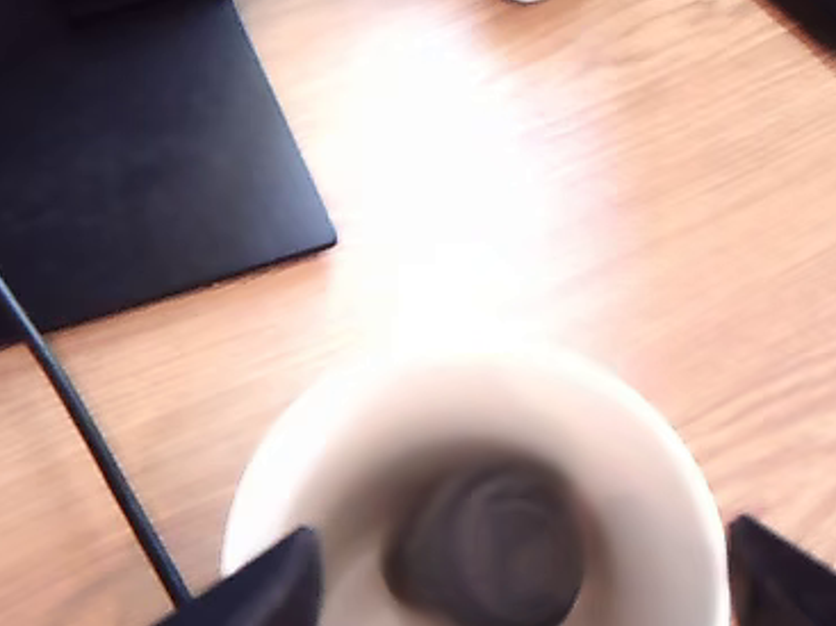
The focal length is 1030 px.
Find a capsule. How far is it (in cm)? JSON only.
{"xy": [486, 552], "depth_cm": 21.3}
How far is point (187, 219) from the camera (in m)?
0.29
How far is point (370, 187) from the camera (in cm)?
30.5
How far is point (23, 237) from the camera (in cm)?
28.2
